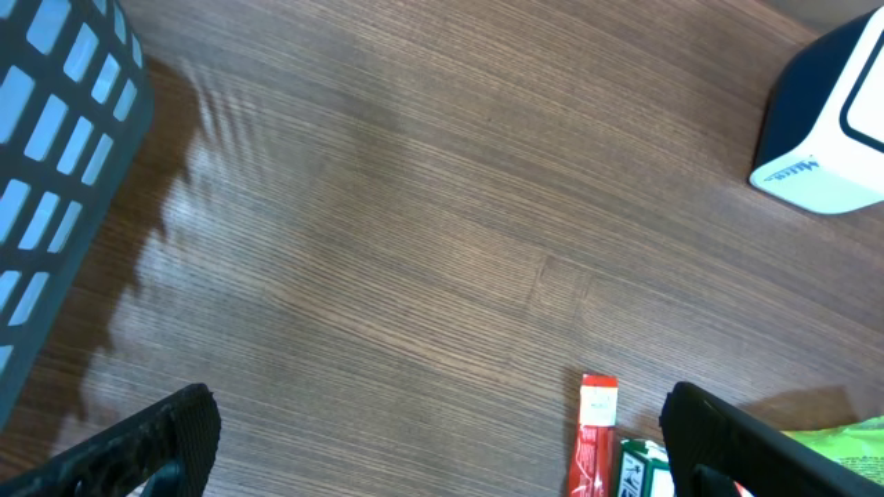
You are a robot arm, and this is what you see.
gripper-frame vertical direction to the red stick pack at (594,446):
down
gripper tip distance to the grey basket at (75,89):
8 inches
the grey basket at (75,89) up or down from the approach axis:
up
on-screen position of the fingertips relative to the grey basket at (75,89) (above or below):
below
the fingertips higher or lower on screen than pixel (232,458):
higher
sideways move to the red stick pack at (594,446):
right by 4 inches
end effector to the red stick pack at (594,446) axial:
6 inches
